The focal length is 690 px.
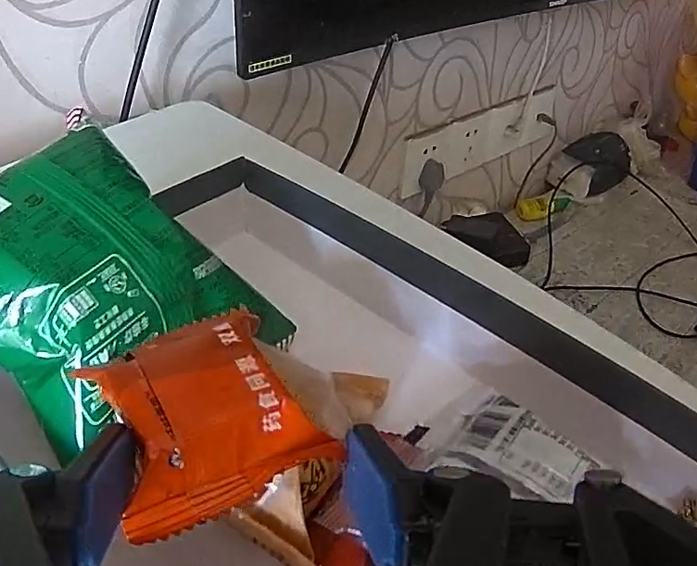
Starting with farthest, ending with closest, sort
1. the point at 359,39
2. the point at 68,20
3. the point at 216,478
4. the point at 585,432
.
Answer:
1. the point at 359,39
2. the point at 68,20
3. the point at 585,432
4. the point at 216,478

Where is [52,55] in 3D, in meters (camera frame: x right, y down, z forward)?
(-0.229, -0.182, 0.489)

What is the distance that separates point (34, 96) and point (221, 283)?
36.0 cm

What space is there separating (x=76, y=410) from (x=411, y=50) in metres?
0.68

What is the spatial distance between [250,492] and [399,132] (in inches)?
29.07

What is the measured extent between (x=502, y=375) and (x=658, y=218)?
98.7 centimetres

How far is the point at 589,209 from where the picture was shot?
111.2cm

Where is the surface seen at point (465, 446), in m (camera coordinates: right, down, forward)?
(0.036, 0.048, 0.200)

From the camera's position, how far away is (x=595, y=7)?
1033 mm

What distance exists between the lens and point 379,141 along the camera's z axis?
32.12 inches

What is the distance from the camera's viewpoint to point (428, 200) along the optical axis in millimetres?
942

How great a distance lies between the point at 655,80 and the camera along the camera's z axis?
1.35m

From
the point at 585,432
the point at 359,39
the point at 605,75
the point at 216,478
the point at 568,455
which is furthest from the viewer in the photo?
the point at 605,75

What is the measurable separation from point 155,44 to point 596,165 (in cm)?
83.5

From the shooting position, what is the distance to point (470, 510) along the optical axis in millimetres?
95

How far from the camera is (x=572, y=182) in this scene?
3.704 ft

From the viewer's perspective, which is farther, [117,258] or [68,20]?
[68,20]

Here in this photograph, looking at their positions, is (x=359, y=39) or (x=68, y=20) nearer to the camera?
(x=68, y=20)

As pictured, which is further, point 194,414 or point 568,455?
point 568,455

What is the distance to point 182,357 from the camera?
0.15 m

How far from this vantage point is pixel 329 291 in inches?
12.32

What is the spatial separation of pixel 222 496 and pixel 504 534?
0.07m

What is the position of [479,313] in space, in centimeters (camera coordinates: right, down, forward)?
(5.0, 1.2, 26.1)
